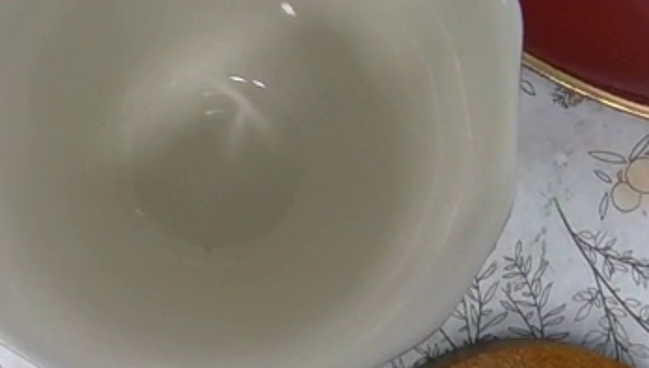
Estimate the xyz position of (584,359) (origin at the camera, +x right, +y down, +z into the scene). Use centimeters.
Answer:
(7.0, 4.8, 22.8)

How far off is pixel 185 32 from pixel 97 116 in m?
0.017

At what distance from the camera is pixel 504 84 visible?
0.353 ft

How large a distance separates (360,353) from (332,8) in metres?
0.046

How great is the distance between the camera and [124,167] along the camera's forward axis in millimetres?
117

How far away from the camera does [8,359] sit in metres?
0.226

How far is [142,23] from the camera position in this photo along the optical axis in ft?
0.375

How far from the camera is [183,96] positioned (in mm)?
116

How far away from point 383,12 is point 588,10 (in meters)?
0.141

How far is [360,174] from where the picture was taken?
11.2cm

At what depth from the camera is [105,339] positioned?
10.2cm

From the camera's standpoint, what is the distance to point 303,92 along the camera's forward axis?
4.50 inches

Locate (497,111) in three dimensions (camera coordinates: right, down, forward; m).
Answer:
(0.021, -0.009, 0.107)

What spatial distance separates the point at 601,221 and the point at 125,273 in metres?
0.168

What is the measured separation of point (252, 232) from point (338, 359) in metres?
0.022

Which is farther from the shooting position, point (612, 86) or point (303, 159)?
point (612, 86)

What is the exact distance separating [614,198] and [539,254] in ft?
0.084

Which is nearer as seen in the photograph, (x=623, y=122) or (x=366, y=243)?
(x=366, y=243)

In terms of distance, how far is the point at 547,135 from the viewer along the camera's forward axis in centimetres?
24.1

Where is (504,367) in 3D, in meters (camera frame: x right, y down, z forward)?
(0.048, 0.050, 0.226)
